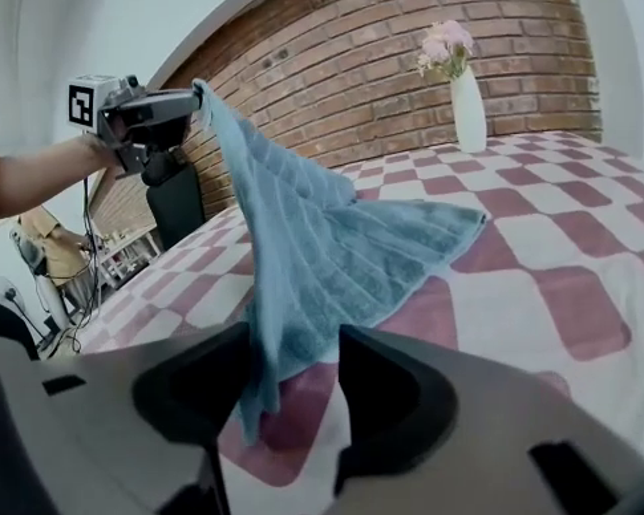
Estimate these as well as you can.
depth check: point (x=144, y=242) vs point (x=441, y=145), which is farther
Reply in plain English.
Answer: Point (x=144, y=242) sits farther back.
From this vantage point, how far off is point (x=112, y=191)? In inches, please. A rough figure will do. Reply in plain English.
Answer: It's about 53 in away.
Is the camera closer to point (x=391, y=226) than to point (x=210, y=244)?
Answer: Yes.
In the actual world, point (x=210, y=244) is how far from point (x=144, y=242)? In inches, please. A rough figure will do. Reply in plain English.
Answer: Approximately 60 in.
Determine whether point (x=391, y=182) is located at a distance greater than 8 in from the camera.
Answer: Yes.
what is distance of point (x=400, y=312) to the camera
In inches, please. A rough figure will do. Reply in plain English.
Answer: That's 6 in.
I need the actual distance from point (x=112, y=191) to point (x=441, y=145), not the on-screen one. In inches, please. A rough figure will do. Reply in plain English.
Answer: ~107 in
